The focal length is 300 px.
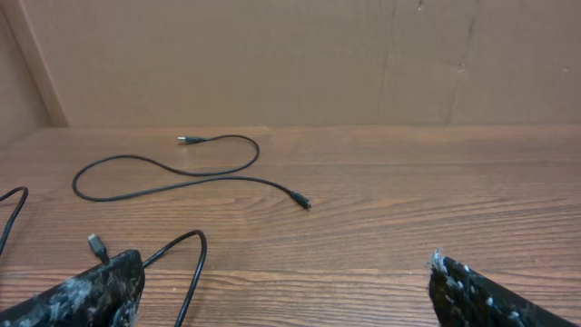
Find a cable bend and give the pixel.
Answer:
(203, 244)

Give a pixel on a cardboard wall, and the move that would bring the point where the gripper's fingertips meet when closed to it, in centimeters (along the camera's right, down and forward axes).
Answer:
[271,54], offset (-3.6, -23.8, 45.6)

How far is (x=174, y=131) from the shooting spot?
0.613 meters

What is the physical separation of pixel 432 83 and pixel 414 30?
0.354 feet

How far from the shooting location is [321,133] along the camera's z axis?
0.581 m

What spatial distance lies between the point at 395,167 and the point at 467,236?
15.8cm

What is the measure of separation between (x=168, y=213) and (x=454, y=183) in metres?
0.400

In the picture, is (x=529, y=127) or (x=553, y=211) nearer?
(x=553, y=211)

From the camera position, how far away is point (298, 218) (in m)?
0.367

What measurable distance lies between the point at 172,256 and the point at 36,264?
0.145m

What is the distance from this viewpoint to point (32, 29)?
0.546 m

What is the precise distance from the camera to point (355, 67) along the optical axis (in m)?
0.560

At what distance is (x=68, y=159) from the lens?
518 mm

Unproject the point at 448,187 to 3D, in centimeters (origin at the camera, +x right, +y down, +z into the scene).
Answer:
(22.4, 3.3, 41.7)

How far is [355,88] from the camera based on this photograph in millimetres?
579

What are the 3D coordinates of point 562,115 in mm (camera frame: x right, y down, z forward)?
(555, -99, 598)

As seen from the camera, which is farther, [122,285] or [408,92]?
[408,92]

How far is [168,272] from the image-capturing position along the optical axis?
299 millimetres

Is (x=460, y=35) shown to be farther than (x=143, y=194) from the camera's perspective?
Yes
